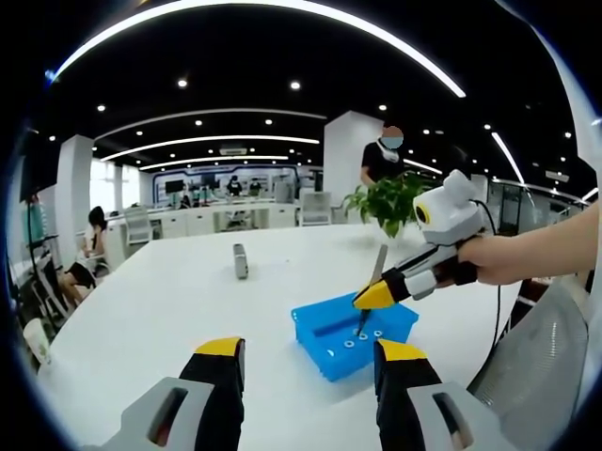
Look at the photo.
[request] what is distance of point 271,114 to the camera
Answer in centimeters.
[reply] approx. 358.1 cm
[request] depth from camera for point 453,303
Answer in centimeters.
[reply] approx. 36.8 cm
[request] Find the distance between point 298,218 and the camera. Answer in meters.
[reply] approx. 3.150 m
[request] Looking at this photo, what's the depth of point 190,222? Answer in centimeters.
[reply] approx. 226.4 cm
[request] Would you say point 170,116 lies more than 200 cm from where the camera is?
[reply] yes
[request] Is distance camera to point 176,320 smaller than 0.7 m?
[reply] yes
